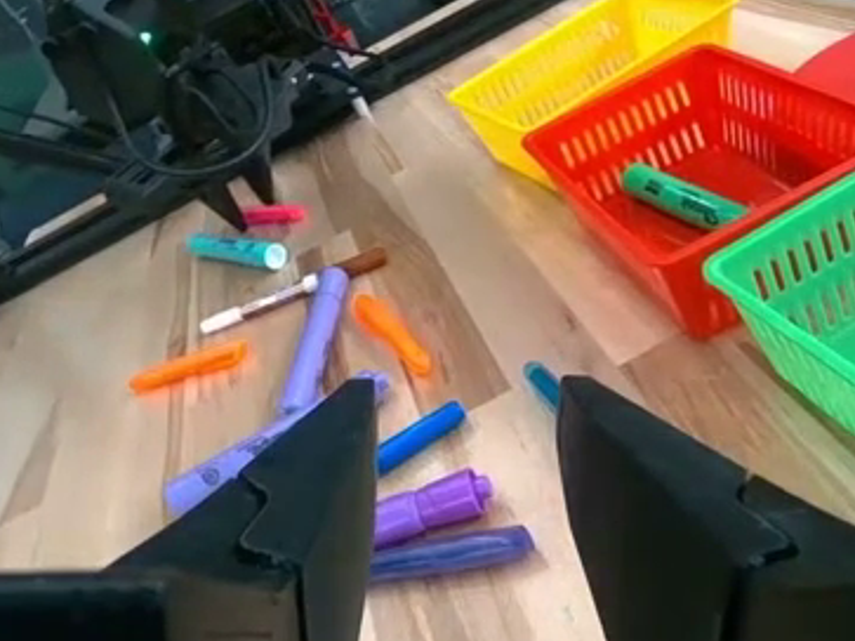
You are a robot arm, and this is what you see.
Relative to my gripper, is the green marker near (658, 189) on the left or the right? Return JSON.

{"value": "right"}

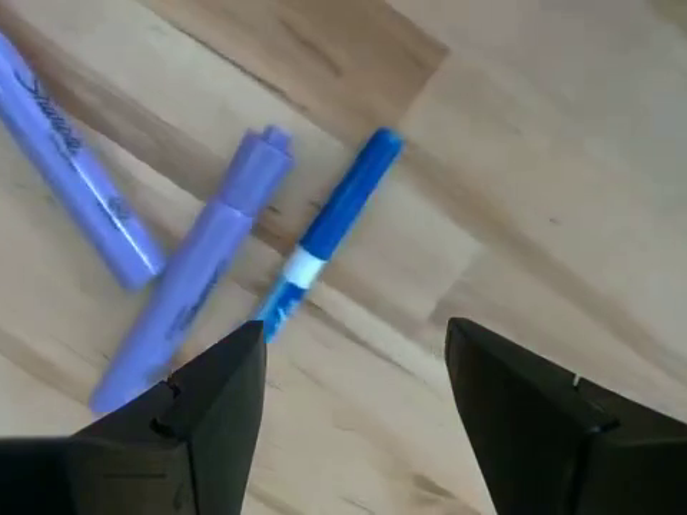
Relative to my gripper, is the purple marker near (2, 76) on the left or the right? Return JSON.

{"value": "left"}

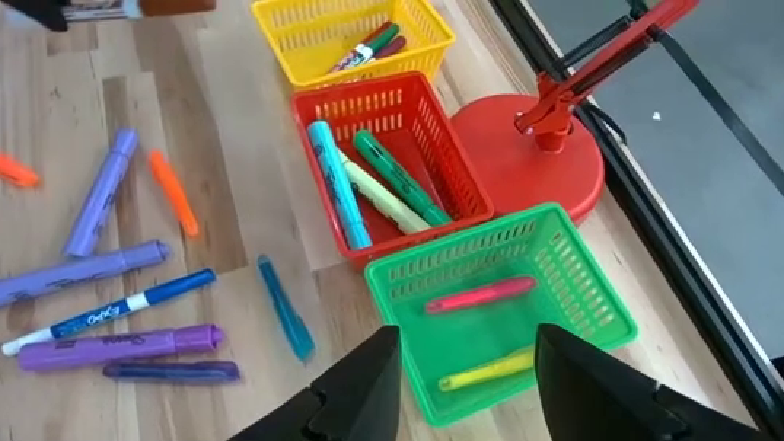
Relative to my gripper, is the green marker near (369, 146) on the left or the right? Return JSON.

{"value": "left"}

